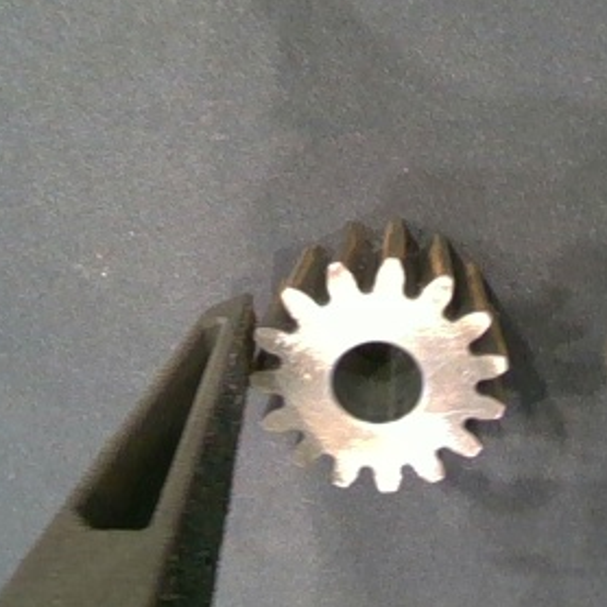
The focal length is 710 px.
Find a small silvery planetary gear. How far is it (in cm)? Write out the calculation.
Location: (381, 337)
Edges: (278, 296), (487, 419)
Apparent size = √((487 − 278)² + (419 − 296)²) = 243 px
Physical size ≈ 3.9 cm
Distance from the camera = focal length × physical size ÷ apparent size = 710 × 3.9 ÷ 243 = 11.4 cm
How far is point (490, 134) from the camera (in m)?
0.121
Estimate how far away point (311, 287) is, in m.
0.113
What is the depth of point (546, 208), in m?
0.126
